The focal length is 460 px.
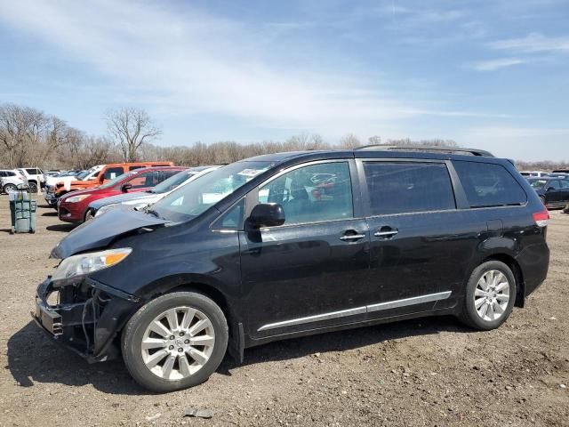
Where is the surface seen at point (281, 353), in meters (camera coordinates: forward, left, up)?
(4.18, 0.03, -1.28)

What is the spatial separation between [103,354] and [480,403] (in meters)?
2.78

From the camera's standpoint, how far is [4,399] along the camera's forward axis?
3.27 meters

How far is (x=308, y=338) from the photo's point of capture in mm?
4543

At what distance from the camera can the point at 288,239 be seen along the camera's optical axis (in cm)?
373

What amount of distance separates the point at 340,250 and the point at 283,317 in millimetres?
744

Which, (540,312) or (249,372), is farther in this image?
(540,312)

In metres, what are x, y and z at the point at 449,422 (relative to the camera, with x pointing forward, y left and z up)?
(3.11, -1.12, -1.42)

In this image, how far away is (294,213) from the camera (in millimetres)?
3873

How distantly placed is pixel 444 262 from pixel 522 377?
1164 mm

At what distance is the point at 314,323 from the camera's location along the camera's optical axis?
3867mm

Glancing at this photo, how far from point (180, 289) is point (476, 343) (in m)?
2.93

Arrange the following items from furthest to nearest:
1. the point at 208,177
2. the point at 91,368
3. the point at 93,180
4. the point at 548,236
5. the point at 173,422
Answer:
the point at 93,180 > the point at 548,236 > the point at 208,177 > the point at 91,368 > the point at 173,422

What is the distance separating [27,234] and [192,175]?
4.56m

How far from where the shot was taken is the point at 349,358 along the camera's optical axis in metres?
4.11

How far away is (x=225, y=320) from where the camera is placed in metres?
3.57

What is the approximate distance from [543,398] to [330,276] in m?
1.83

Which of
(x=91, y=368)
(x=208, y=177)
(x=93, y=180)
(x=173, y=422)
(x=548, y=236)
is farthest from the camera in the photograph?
(x=93, y=180)

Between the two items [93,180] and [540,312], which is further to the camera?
[93,180]

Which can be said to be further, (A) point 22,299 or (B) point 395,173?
(A) point 22,299

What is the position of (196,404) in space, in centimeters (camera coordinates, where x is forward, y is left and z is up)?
(329, 64, -137)

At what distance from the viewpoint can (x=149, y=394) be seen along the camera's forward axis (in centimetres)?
342

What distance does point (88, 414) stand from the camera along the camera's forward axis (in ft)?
10.3
